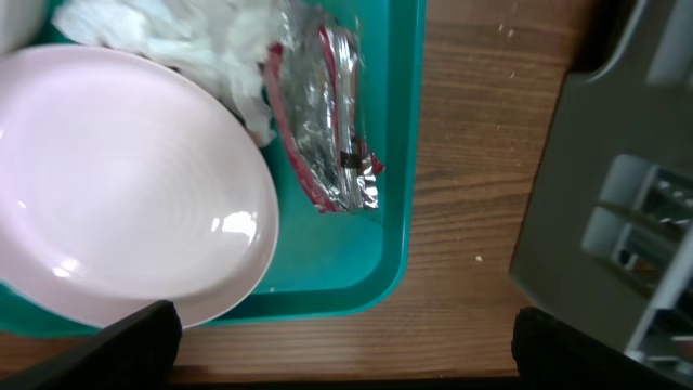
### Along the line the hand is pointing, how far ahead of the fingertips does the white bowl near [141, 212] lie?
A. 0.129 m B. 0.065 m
A

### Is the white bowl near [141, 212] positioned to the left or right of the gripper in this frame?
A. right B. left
B

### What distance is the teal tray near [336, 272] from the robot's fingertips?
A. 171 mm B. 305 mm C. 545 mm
A

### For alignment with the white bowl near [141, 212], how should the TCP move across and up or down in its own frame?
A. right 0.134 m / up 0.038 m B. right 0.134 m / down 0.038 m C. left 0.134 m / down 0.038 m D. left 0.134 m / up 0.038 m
C

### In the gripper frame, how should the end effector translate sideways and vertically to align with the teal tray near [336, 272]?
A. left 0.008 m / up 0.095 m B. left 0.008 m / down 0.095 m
B

